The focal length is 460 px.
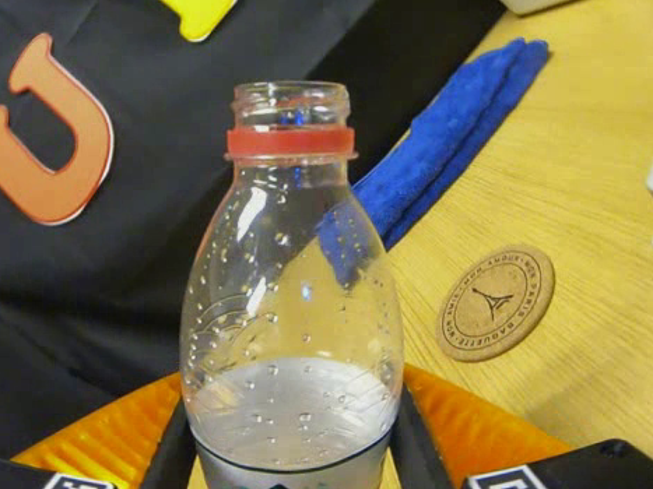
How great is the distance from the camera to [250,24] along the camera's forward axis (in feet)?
1.698

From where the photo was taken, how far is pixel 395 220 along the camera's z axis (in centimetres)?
45.1

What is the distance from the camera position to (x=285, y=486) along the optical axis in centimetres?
9.6

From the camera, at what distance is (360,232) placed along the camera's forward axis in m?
0.099

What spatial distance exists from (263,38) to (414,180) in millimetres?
304

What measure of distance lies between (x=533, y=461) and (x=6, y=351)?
0.833 metres

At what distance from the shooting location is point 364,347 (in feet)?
0.322

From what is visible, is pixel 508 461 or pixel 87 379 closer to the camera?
pixel 508 461

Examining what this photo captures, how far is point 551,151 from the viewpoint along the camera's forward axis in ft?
1.060

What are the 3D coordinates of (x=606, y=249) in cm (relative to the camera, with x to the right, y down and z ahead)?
(16.4, 0.9, 22.3)

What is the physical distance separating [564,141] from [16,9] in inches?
31.77

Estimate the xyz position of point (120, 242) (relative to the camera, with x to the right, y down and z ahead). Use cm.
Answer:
(-31.7, 0.4, 63.5)

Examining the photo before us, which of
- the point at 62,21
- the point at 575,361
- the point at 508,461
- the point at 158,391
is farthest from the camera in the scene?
the point at 62,21

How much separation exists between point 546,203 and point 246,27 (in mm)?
459

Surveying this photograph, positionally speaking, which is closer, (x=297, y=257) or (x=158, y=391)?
(x=297, y=257)

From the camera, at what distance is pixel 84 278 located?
0.655 m

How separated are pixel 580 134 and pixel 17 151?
0.769m

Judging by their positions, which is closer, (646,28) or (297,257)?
(297,257)

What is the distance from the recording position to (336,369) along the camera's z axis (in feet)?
0.314

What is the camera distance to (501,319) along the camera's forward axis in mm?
257

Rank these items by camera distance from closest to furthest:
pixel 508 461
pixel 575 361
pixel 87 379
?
pixel 508 461, pixel 575 361, pixel 87 379

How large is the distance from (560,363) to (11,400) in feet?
2.598

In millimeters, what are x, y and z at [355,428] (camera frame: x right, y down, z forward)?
(8, 50, 98)
